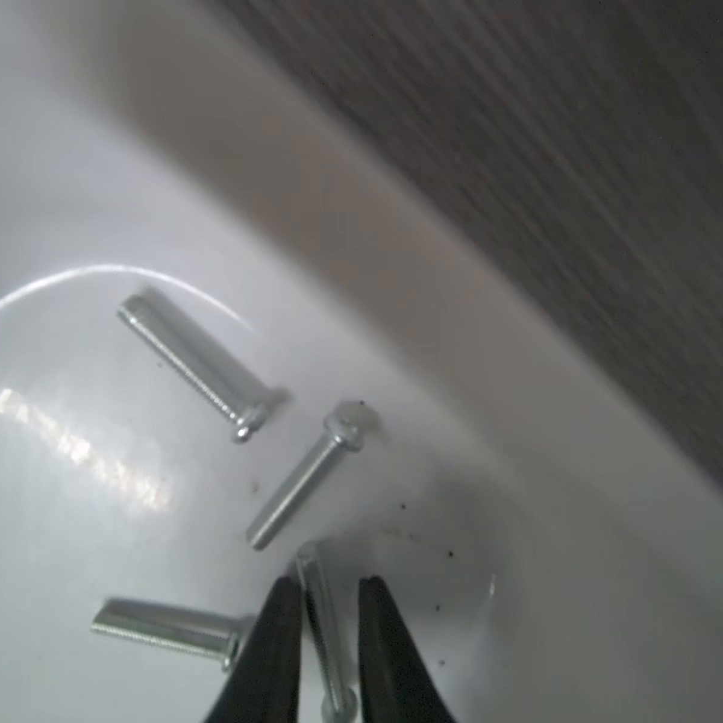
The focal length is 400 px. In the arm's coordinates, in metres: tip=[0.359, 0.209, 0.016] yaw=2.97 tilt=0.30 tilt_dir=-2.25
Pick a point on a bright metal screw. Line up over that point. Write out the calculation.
Bright metal screw: pixel (320, 616)
Where the gripper would land: (341, 591)
Offset right in the image ≈ -0.005 m
Offset up in the image ≈ -0.004 m
Image right, in the arm's axes = (cos(yaw), sin(yaw)) = (cos(2.97), sin(2.97)) = (-0.985, 0.171)
Image up, in the arm's axes = (-sin(yaw), cos(yaw)) = (-0.171, -0.985)
Move = offset right × image right + offset up × image up = -0.005 × (-0.985, 0.171) + (-0.004) × (-0.171, -0.985) = (0.006, 0.003) m
Target = tip + move = (0.359, 0.209) + (0.006, 0.003) = (0.365, 0.212) m
Length of the move = √(0.006² + 0.003²) = 0.007 m
Lined up already (within 0.02 m)? 0.007 < 0.02, so yes
